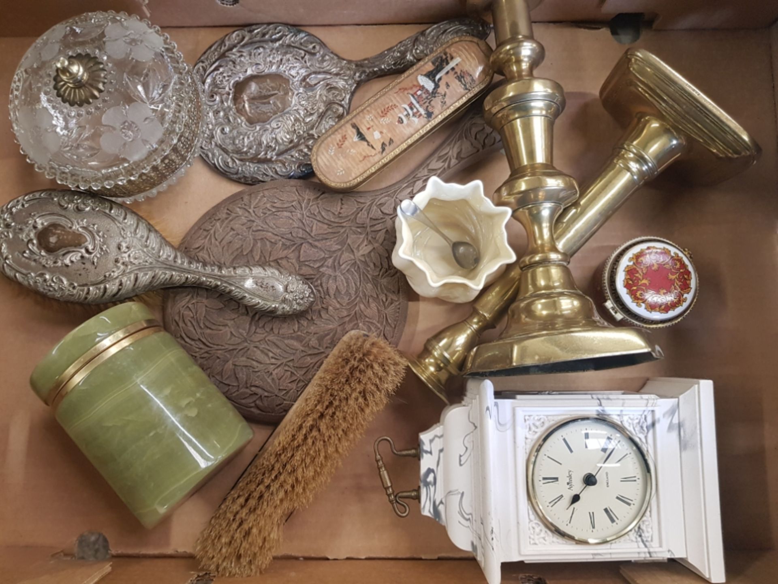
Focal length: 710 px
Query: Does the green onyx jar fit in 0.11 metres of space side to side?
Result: yes
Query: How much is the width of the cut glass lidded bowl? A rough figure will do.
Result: approximately 0.13 metres
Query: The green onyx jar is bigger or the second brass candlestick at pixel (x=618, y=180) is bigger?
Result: the second brass candlestick
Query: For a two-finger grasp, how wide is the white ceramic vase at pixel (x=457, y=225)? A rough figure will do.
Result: approximately 0.08 metres
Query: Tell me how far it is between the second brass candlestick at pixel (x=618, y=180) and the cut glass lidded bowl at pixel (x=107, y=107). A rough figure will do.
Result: approximately 0.35 metres
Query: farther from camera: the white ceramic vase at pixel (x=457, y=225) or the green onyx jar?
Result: the white ceramic vase
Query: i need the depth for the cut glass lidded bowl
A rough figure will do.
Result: approximately 0.47 metres
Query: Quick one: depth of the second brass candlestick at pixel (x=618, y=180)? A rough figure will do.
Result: approximately 0.49 metres
